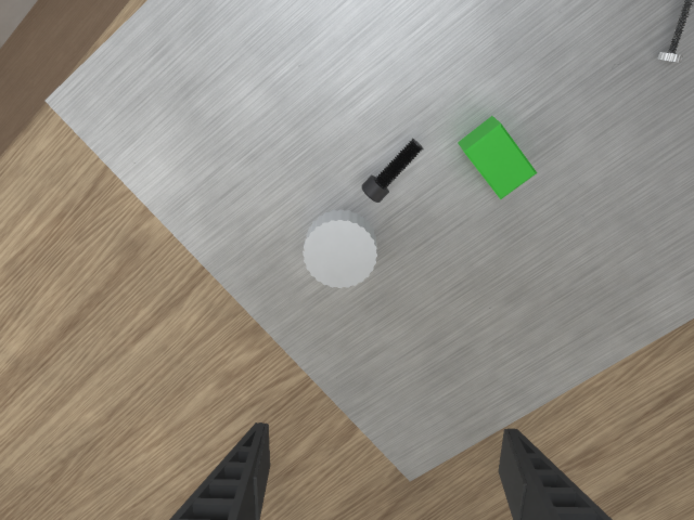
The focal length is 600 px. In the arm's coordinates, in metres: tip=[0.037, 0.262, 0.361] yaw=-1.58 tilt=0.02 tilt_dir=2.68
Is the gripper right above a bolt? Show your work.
Bolt: at (390, 172)
Going straight down, the gripper lands at: (371, 170)
Offset right in the picture: about 0.015 m
Offset up in the picture: about 0.002 m
Picture right, in the arm's axes = (cos(yaw), sin(yaw)) = (cos(-1.58), sin(-1.58)) = (-0.009, -1.000)
Picture up, in the arm's axes = (-sin(yaw), cos(yaw)) = (1.000, -0.009)
Move = offset right * picture right + offset up * picture up = 0.015 * (-0.009, -1.000) + 0.002 * (1.000, -0.009) = (0.002, -0.015) m
New position = tip + move = (0.037, 0.262) + (0.002, -0.015) = (0.039, 0.247) m
Length of the move = sqrt(0.002^2 + (-0.015)^2) = 0.015 m
Lined up (within 0.02 m)? 0.015 < 0.02, so yes
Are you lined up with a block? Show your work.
Block: at (497, 157)
Going straight down, the gripper lands at: (371, 170)
Offset right in the picture: about 0.085 m
Offset up in the picture: about 0.020 m
Picture right, in the arm's axes = (cos(yaw), sin(yaw)) = (cos(-1.58), sin(-1.58)) = (-0.009, -1.000)
Picture up, in the arm's axes = (-sin(yaw), cos(yaw)) = (1.000, -0.009)
Move = offset right * picture right + offset up * picture up = 0.085 * (-0.009, -1.000) + 0.020 * (1.000, -0.009) = (0.019, -0.085) m
New position = tip + move = (0.037, 0.262) + (0.019, -0.085) = (0.056, 0.177) m
Length of the move = sqrt(0.019^2 + (-0.085)^2) = 0.087 m
Lined up (within 0.02 m)? 0.087 >= 0.02, so no
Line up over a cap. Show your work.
Cap: at (341, 248)
Going straight down, the gripper lands at: (371, 170)
Offset right in the picture: about -0.021 m
Offset up in the picture: about -0.054 m
Picture right, in the arm's axes = (cos(yaw), sin(yaw)) = (cos(-1.58), sin(-1.58)) = (-0.009, -1.000)
Picture up, in the arm's axes = (-sin(yaw), cos(yaw)) = (1.000, -0.009)
Move = offset right * picture right + offset up * picture up = -0.021 * (-0.009, -1.000) + (-0.054) * (1.000, -0.009) = (-0.054, 0.021) m
New position = tip + move = (0.037, 0.262) + (-0.054, 0.021) = (-0.017, 0.283) m
Length of the move = sqrt((-0.054)^2 + 0.021^2) = 0.058 m
Already lined up (within 0.02 m)? 0.058 >= 0.02, so no
